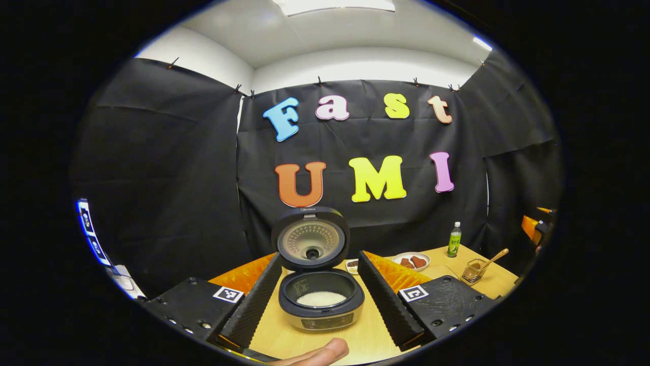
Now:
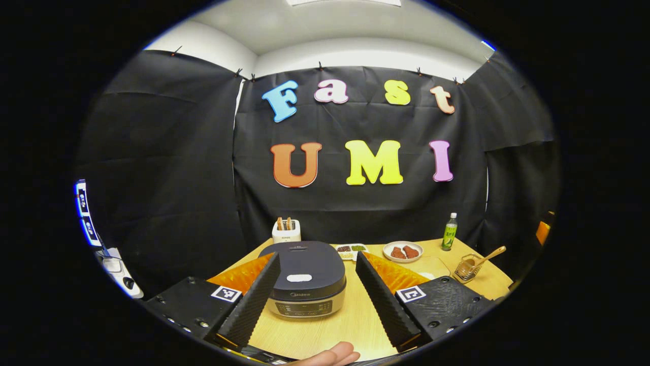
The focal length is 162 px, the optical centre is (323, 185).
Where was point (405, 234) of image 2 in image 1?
[411, 244]
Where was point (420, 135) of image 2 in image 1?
[420, 148]
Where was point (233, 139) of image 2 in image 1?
[236, 159]
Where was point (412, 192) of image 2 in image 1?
[415, 204]
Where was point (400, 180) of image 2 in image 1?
[403, 194]
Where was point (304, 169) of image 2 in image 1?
[310, 189]
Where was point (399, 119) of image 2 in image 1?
[399, 133]
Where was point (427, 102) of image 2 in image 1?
[425, 114]
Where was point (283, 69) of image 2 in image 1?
[282, 85]
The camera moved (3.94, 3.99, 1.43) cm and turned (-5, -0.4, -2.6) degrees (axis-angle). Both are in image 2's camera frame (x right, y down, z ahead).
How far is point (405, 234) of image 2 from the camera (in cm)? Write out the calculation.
In image 1: (411, 244)
Lens distortion: too large to triangulate
Depth ≈ 90.1 cm
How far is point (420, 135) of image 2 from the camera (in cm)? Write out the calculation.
In image 1: (420, 148)
Lens distortion: too large to triangulate
Depth ≈ 86.6 cm
